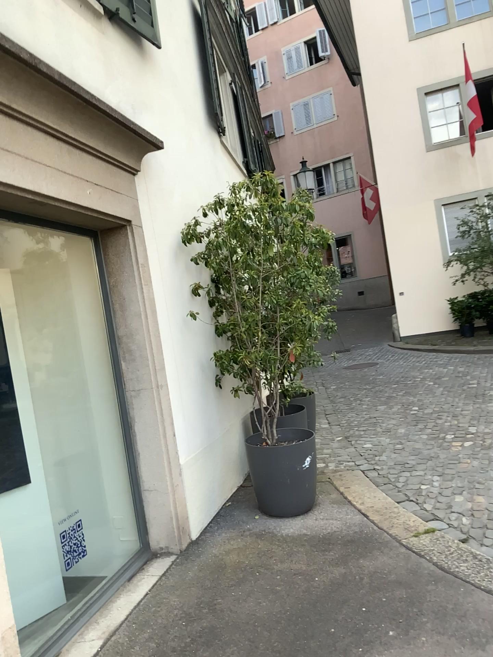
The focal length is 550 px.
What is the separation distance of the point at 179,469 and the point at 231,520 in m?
0.59

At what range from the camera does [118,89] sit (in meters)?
3.63

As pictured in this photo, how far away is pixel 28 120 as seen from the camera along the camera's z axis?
2.57 metres

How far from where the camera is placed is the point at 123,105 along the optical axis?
3.66 metres

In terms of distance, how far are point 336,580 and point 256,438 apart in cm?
142

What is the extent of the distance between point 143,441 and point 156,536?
0.63 meters

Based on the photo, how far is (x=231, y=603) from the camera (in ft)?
9.28

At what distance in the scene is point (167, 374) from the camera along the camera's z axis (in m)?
3.68

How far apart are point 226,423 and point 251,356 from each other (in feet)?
2.49

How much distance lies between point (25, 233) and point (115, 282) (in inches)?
29.7

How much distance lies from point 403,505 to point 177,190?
296cm

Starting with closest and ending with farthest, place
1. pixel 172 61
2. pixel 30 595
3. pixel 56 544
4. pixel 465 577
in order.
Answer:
pixel 465 577, pixel 30 595, pixel 56 544, pixel 172 61

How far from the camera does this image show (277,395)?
4.29m

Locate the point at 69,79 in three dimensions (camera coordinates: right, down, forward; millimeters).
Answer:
(-914, -1269, 2807)

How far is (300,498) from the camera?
3916mm

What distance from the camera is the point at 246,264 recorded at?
14.4ft

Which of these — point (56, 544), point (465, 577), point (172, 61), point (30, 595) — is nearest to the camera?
point (465, 577)

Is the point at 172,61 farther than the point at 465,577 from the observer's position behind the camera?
Yes

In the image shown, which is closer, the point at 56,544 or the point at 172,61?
the point at 56,544

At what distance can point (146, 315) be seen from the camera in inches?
142

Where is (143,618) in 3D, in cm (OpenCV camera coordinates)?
(-53, 149, 279)

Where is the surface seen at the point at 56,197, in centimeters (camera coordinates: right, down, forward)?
(-98, -66, 280)
